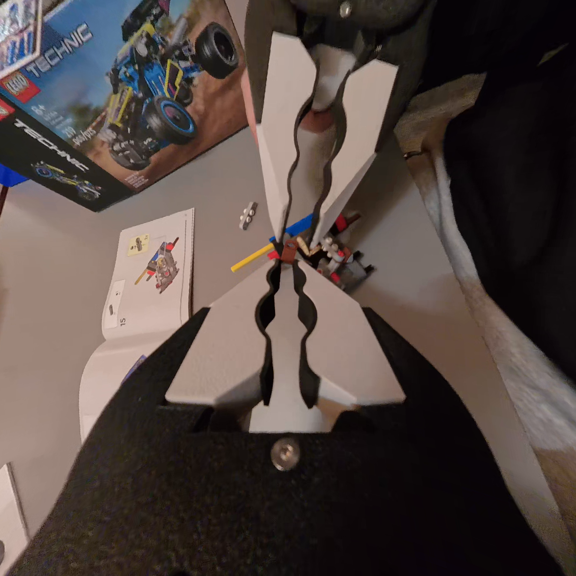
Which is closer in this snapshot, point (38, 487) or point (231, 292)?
point (231, 292)

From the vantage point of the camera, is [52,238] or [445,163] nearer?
[445,163]

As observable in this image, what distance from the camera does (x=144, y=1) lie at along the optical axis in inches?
7.01

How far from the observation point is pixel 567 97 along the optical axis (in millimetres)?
156

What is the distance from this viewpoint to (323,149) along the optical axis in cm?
24.6

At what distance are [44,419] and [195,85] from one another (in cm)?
36.6

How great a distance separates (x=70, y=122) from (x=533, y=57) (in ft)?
1.36

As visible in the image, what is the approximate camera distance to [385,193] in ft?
0.70

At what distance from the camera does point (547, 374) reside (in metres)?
0.18

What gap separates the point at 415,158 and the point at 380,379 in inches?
12.78

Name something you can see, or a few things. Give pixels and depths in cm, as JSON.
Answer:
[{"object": "yellow axle", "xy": [250, 258], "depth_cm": 19.8}, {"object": "open instruction booklet", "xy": [156, 268], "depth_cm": 26.2}, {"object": "partly built assembly", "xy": [339, 262], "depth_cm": 18.3}, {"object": "table", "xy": [218, 174], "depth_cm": 27.9}, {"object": "loose grey connector", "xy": [248, 215], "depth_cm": 24.7}]

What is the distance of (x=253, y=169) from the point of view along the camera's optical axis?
266mm

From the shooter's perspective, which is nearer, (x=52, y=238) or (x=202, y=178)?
(x=202, y=178)

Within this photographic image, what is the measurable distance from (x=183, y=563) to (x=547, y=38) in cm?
37.1

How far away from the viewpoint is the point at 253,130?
165mm

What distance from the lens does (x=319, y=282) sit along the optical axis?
0.11m

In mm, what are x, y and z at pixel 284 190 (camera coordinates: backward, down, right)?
(-137, -56, -2)

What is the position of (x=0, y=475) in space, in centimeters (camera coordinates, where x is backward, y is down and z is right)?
(-24.1, 18.6, -28.6)
